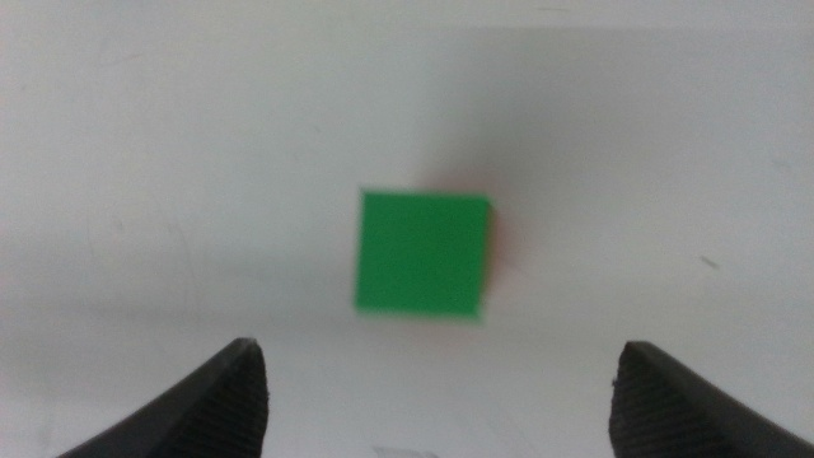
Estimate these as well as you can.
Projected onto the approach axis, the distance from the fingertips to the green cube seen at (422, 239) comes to 9.9 cm.
